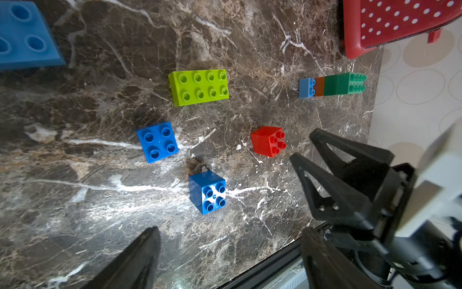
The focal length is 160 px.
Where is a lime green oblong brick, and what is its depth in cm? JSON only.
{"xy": [200, 86], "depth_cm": 17.6}
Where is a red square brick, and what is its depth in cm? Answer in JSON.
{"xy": [268, 141], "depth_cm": 23.5}
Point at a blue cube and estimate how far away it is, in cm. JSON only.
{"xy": [208, 192], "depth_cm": 17.5}
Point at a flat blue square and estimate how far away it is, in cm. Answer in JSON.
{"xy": [157, 142], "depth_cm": 15.9}
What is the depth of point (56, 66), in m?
0.127
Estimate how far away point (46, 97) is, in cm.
12.6
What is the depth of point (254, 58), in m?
0.239
